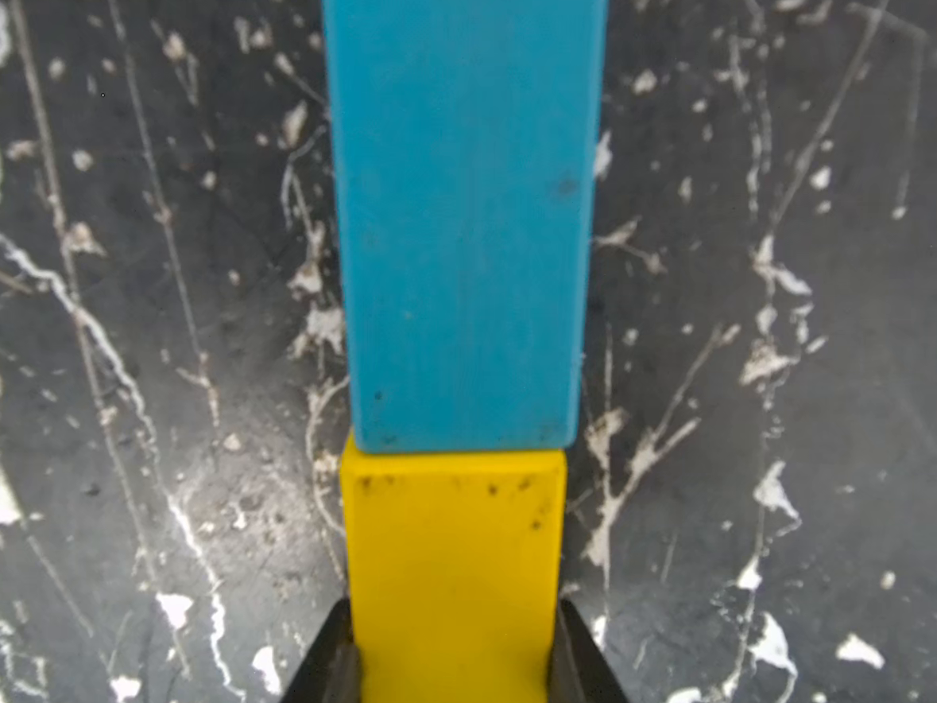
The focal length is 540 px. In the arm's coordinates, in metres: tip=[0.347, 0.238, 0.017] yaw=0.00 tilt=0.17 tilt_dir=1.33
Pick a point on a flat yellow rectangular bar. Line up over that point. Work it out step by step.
Flat yellow rectangular bar: pixel (453, 549)
Going straight down, the gripper lands at: (466, 624)
Error right in the image ~ -0.003 m
Error up in the image ~ 0.027 m
Image right, in the arm's axes = (cos(yaw), sin(yaw)) = (cos(0.00), sin(0.00)) = (1.000, 0.000)
Image up, in the arm's axes = (-sin(yaw), cos(yaw)) = (0.000, 1.000)
Move = error right * image right + error up * image up = -0.003 * (1.000, 0.000) + 0.027 * (0.000, 1.000) = (-0.003, 0.027) m
Target = tip + move = (0.347, 0.238) + (-0.003, 0.027) = (0.344, 0.265) m
Distance to move = sqrt((-0.003)**2 + 0.027**2) = 0.027 m
Lined up already (within 0.02 m)? 0.027 >= 0.02, so no
